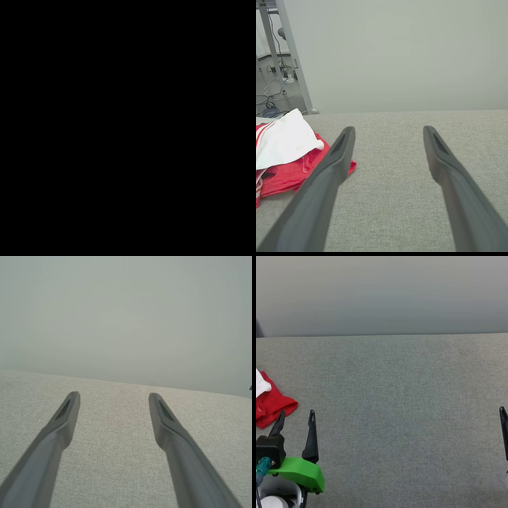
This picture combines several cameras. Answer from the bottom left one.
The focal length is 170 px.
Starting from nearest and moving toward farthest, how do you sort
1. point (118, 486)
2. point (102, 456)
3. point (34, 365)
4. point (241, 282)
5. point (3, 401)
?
point (118, 486) < point (102, 456) < point (3, 401) < point (241, 282) < point (34, 365)

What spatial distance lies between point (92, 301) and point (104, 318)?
69mm

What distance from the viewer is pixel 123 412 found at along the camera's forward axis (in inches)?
13.89

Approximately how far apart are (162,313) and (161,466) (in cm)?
47.7

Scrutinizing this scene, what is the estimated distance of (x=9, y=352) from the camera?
27.84 inches

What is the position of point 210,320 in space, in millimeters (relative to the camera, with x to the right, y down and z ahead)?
(268, -197, 574)

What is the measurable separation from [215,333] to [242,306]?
0.339 feet

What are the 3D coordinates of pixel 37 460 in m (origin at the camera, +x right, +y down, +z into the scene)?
(-0.033, 0.029, 0.060)

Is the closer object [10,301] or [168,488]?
[168,488]

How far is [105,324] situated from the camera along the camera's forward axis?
609mm

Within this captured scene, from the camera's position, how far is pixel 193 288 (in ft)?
1.744

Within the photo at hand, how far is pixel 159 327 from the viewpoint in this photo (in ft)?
1.959

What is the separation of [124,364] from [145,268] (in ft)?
1.062

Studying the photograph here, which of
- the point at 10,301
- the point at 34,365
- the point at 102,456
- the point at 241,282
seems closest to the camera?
the point at 102,456

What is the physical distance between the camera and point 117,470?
9.54 inches

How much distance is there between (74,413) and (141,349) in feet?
1.889

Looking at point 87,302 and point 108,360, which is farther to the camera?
point 108,360

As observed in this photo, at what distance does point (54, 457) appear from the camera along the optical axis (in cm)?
6.7

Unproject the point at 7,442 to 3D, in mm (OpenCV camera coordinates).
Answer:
(-190, 98, 255)

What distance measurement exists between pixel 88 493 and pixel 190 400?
0.311 metres

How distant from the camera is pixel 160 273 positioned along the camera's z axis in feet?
1.705

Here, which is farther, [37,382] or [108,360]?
[108,360]

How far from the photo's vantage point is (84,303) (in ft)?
1.897
